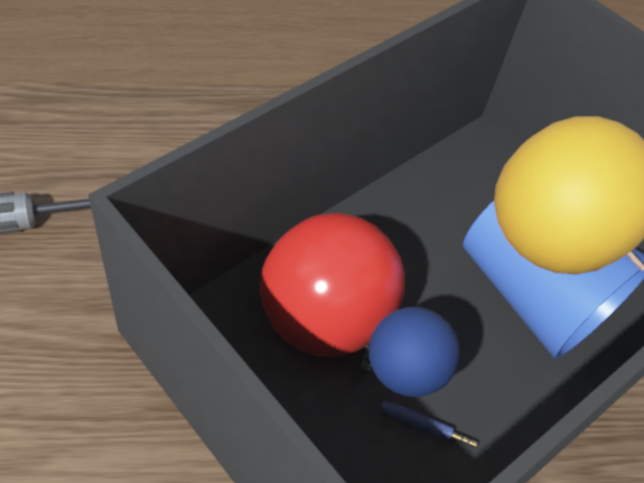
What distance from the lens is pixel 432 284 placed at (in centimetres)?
46.5

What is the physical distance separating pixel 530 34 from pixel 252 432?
0.312 metres

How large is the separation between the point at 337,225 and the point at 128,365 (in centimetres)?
13.9

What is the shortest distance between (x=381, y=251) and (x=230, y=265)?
0.105 metres

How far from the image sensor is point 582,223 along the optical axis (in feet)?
1.126

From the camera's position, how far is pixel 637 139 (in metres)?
0.355

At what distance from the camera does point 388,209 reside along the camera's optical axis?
49.5 cm

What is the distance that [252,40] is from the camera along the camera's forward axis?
5.108ft

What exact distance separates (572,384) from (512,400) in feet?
0.122

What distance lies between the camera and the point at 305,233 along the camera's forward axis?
1.274 ft

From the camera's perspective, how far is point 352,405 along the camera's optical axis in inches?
16.26

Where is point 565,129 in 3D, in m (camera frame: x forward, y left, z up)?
(0.357, -0.109, 0.050)

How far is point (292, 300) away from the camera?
379 mm

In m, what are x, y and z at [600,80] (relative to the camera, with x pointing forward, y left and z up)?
(0.465, -0.162, 0.094)

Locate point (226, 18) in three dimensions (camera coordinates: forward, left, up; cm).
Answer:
(158.9, 19.5, 45.6)

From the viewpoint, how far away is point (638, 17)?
5.662 ft

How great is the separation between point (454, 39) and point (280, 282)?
17.8cm

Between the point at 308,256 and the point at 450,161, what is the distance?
183mm
